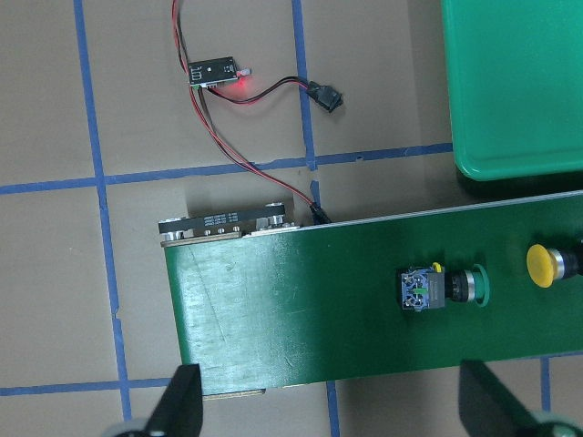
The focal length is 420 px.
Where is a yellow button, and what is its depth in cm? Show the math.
Location: (541, 264)
Opposite edges: (532, 247), (551, 284)
Size in the image = √((551 − 532)² + (284 − 247)²) = 42 px
True size ≈ 3.7 cm
Distance from the camera = focal length × true size ÷ size in the image = 420 × 3.7 ÷ 42 = 37.0 cm
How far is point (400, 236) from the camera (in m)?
0.39
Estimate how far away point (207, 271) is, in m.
0.40
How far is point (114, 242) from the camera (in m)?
0.48
